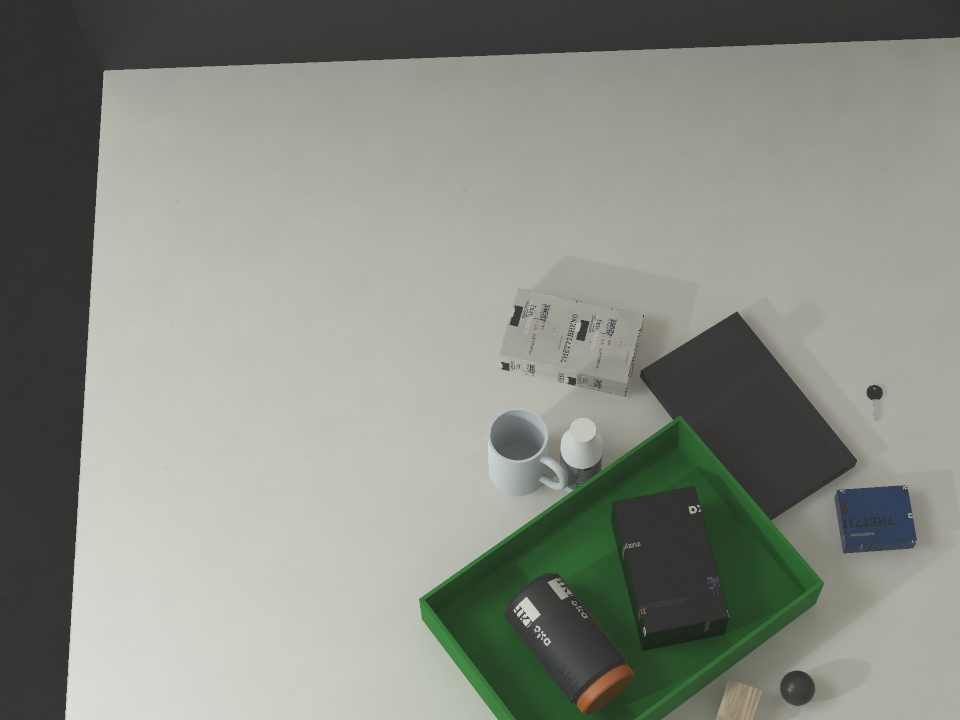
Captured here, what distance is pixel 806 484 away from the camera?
2.341 meters

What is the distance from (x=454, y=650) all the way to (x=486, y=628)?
0.075 m

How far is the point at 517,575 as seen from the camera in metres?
2.317

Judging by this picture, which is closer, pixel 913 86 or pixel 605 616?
pixel 605 616

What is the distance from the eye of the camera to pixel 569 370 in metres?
2.390

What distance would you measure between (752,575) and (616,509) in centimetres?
18.3

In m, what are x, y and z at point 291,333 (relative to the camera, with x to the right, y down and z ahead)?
(-0.236, -0.033, 2.464)

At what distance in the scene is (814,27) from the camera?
2604 millimetres

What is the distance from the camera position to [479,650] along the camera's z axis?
2279 mm

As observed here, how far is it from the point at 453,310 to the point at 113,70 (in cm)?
58.7

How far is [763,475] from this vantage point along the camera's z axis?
2347mm

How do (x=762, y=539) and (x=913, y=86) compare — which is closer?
(x=762, y=539)

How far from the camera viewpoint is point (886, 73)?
2.613 meters

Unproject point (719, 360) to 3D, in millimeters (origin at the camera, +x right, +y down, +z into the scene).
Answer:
(294, 1, 2414)

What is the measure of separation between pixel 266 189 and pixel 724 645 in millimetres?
835

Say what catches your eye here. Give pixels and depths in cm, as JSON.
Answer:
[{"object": "box", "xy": [571, 342], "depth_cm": 240.6}]

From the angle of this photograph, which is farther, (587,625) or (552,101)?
(552,101)

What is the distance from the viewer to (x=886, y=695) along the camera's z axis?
7.379 feet
